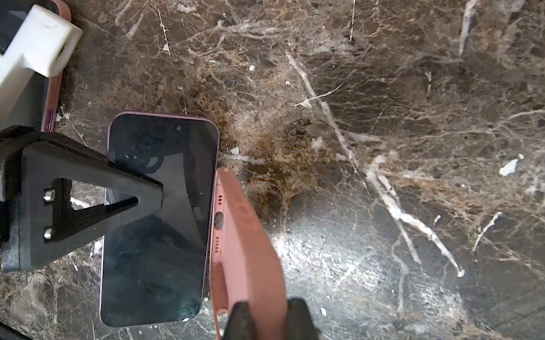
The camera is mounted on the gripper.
How far from the camera would you say the spot at pixel (509, 332) is?
Answer:
Approximately 0.209 m.
How much greater is the camera distance to the spot at pixel (168, 329) than to the spot at pixel (534, 294)?
Answer:
Approximately 0.091 m.
Which one is less deep in the scene, the spot at pixel (474, 120) or the spot at pixel (81, 21)?
Answer:
The spot at pixel (474, 120).
